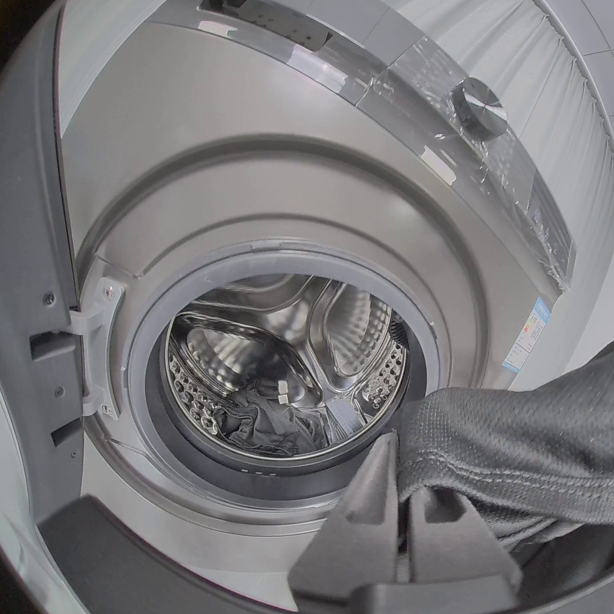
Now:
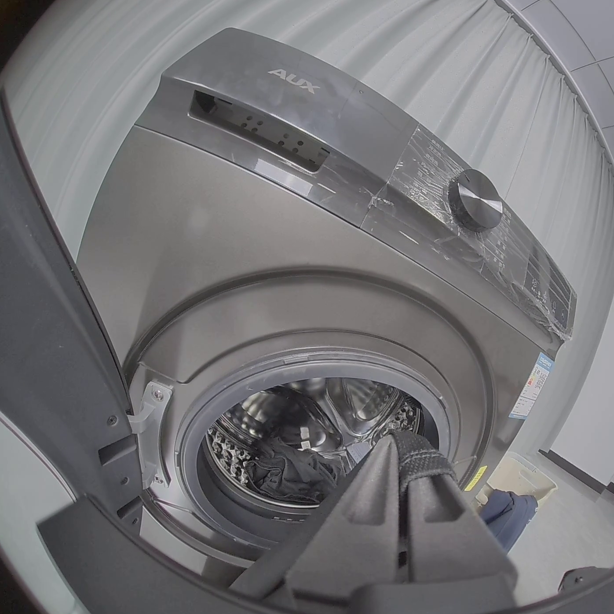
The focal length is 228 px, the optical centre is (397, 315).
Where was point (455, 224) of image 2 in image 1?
[458, 123]
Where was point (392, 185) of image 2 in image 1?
[393, 70]
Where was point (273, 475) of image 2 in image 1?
[244, 425]
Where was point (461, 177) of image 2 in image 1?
[466, 83]
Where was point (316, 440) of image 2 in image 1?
[295, 395]
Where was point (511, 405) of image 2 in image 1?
[506, 352]
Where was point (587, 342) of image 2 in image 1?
[573, 324]
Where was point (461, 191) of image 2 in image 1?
[466, 97]
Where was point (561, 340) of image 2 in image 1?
[560, 290]
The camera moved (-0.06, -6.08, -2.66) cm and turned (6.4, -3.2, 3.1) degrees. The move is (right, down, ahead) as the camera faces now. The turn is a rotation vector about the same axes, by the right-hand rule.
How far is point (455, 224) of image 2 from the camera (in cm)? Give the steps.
In image 1: (458, 123)
Lens distortion: too large to triangulate
Depth by eye: about 18.7 cm
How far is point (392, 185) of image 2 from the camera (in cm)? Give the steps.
In image 1: (393, 70)
Lens distortion: too large to triangulate
Depth by eye: about 15.7 cm
